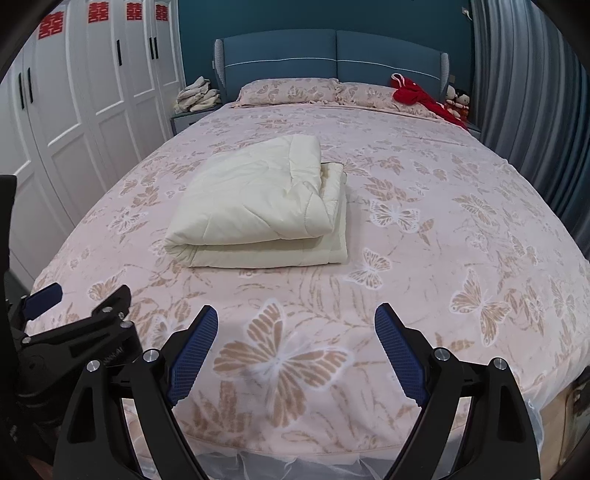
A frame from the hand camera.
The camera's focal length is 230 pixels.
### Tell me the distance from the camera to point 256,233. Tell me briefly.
Somewhere near 11 in.

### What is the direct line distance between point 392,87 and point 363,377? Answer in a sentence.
That's roughly 73 in.

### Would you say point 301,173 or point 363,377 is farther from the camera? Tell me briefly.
Point 301,173, I'd say.

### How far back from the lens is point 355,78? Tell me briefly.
Around 53 in.

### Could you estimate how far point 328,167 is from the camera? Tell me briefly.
15 in.

